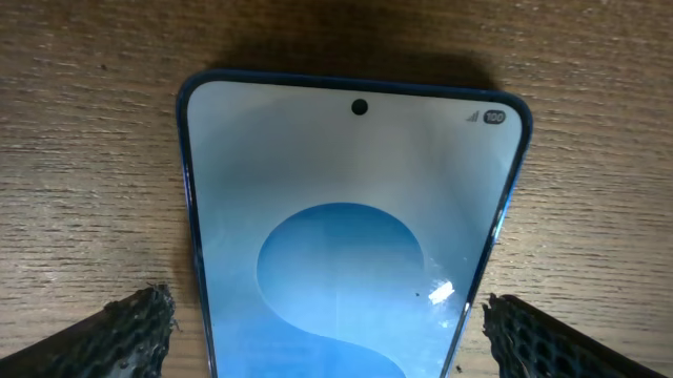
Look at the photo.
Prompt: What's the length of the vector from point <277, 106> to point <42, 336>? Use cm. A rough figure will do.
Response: Estimated: 11 centimetres.

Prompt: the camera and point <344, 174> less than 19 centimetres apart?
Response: Yep

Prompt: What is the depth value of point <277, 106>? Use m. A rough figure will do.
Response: 0.07 metres or so.

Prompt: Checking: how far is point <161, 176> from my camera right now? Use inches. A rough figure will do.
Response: The depth is 3 inches.

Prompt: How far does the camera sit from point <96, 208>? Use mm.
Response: Point <96, 208> sits about 89 millimetres away.

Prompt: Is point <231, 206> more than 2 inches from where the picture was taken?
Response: Yep

